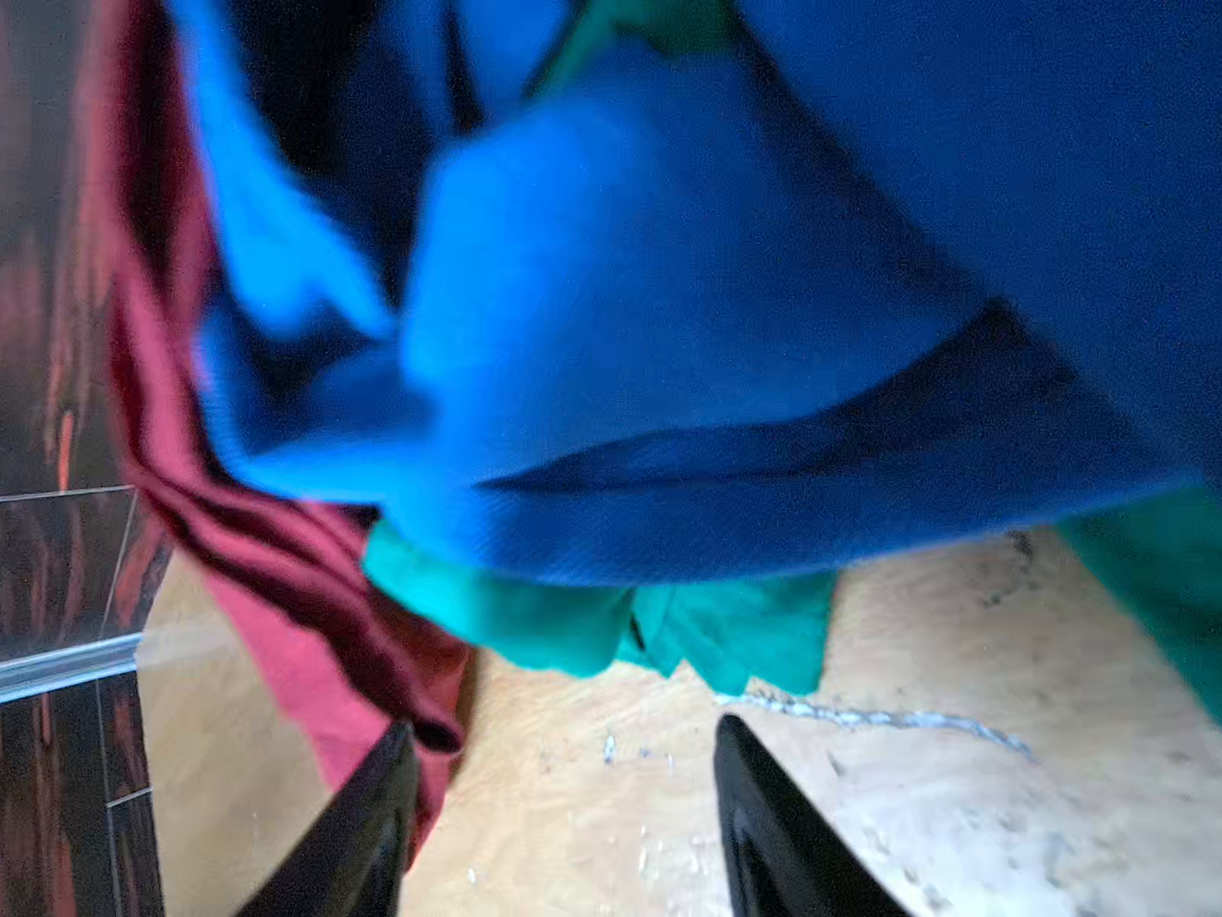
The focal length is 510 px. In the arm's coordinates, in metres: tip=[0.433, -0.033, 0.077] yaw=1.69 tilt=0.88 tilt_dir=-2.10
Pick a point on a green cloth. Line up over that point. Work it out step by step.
Green cloth: at (739, 628)
Going straight down, the gripper lands at: (685, 663)
Offset right in the picture ~ 0.016 m
Offset up in the picture ~ 0.012 m
Picture right, in the arm's axes = (cos(yaw), sin(yaw)) = (cos(1.69), sin(1.69)) = (-0.119, 0.993)
Picture up, in the arm's axes = (-sin(yaw), cos(yaw)) = (-0.993, -0.119)
Move = offset right * picture right + offset up * picture up = 0.016 * (-0.119, 0.993) + 0.012 * (-0.993, -0.119) = (-0.014, 0.014) m
Goal = tip + move = (0.433, -0.033) + (-0.014, 0.014) = (0.419, -0.019) m
Distance to move = sqrt((-0.014)**2 + 0.014**2) = 0.01980 m
Lined up already (within 0.02 m)? 0.01980 < 0.02, so yes
